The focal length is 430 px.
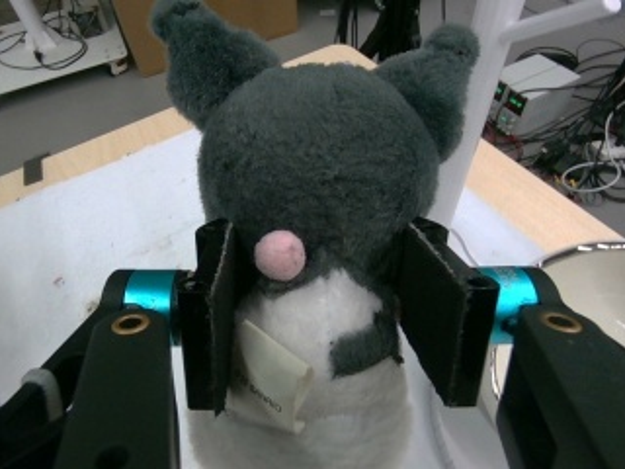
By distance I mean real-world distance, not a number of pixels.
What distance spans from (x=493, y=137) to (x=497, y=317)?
150.1cm

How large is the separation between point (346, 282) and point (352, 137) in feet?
0.099

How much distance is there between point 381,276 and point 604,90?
1592 millimetres

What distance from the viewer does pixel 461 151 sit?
0.856 feet

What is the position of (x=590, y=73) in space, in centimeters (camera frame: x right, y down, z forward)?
(102.4, -59.7, 166.6)

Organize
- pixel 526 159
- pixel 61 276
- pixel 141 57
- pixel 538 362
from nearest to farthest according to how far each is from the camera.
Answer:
pixel 538 362 < pixel 61 276 < pixel 526 159 < pixel 141 57

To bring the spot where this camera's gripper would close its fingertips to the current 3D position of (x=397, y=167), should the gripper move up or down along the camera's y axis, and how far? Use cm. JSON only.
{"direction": "up", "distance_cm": 2.3}

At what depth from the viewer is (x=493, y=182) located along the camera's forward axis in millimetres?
415

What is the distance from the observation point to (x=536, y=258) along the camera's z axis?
0.349m

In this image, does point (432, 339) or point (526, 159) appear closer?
point (432, 339)

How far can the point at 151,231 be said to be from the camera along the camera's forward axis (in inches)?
14.93

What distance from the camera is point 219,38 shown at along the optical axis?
0.320ft

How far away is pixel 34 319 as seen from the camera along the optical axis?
326 mm

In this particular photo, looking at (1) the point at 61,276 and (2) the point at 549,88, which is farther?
(2) the point at 549,88

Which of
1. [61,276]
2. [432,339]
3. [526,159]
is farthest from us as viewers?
[526,159]

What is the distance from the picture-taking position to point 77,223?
1.275ft

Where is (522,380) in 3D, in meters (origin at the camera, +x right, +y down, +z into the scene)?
(0.034, 0.024, 0.073)

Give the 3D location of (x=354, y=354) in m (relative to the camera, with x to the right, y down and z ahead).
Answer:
(0.008, 0.025, 0.088)

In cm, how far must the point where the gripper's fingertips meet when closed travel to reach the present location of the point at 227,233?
3.0

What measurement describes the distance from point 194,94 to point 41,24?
6.791 ft

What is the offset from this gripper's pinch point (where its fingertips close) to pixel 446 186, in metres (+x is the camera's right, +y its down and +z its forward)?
(0.088, -0.040, 0.174)

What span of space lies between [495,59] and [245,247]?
18.5cm

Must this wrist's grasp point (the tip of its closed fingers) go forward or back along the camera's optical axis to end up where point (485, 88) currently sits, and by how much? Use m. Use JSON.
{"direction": "forward", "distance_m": 0.116}

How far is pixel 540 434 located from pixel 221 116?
0.276 ft

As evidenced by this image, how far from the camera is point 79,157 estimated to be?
475 millimetres

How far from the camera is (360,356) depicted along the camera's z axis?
8.9cm

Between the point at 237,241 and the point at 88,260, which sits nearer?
the point at 237,241
